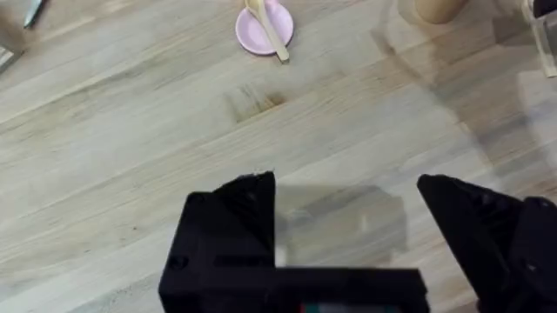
From the viewpoint of this photo, the plate at 258,35 is 443 mm away.
The distance between the camera and pixel 186,155 comes out to 427 mm.
Pixel 333,47 has a depth from the camera of 440 mm.
The estimated depth of pixel 249,133 from the camera is 428 mm.
Going straight from the plate at 258,35 to pixel 377,141 covers 220 mm.
